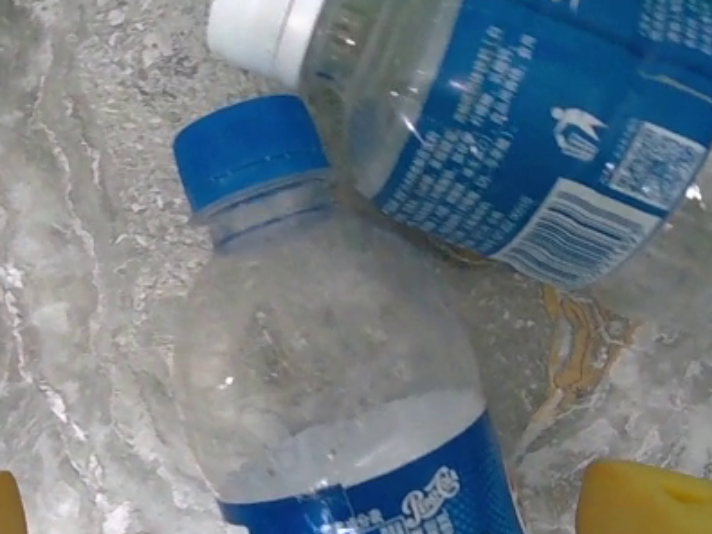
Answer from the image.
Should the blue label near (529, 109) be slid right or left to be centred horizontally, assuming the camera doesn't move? Left.
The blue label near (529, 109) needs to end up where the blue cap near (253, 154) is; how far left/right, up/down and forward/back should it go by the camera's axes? Left by 0.045 meters; down by 0.005 meters; forward by 0.024 meters.
